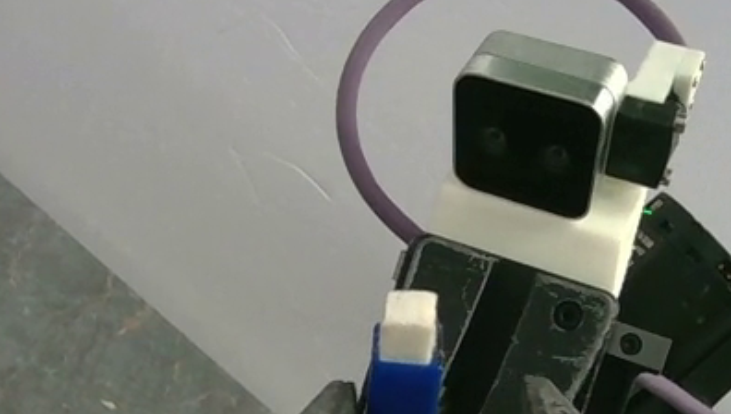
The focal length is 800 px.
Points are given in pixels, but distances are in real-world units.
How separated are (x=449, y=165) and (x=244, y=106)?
0.182 meters

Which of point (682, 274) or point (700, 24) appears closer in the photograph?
point (682, 274)

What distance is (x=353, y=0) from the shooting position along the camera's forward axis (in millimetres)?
677

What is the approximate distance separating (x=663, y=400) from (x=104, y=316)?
0.474 metres

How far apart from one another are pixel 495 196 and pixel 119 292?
1.674 ft

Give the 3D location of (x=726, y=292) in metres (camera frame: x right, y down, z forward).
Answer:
(0.129, 0.030, 0.273)

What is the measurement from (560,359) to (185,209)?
22.38 inches

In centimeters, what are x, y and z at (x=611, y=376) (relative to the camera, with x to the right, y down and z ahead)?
(6.9, 4.7, 21.3)

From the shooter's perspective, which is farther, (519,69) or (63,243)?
(63,243)

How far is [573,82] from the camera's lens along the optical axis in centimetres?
20.5

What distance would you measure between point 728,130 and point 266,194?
38.2 centimetres

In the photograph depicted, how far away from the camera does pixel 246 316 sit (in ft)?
2.330

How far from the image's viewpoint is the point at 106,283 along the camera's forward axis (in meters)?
0.678

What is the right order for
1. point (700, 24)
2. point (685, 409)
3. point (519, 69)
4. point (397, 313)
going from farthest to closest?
point (700, 24)
point (685, 409)
point (519, 69)
point (397, 313)

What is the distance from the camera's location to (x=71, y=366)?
0.551 m

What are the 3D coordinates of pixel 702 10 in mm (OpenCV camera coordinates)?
(261, -152, 611)

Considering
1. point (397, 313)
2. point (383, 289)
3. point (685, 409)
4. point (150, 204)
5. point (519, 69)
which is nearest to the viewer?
point (397, 313)

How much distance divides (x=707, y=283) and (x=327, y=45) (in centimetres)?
46.7

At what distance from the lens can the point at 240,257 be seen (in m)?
0.710

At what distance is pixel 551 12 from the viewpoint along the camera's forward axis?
638 mm

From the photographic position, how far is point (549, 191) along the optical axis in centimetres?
22.2

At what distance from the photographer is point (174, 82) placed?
2.356 feet

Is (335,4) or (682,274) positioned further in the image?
(335,4)
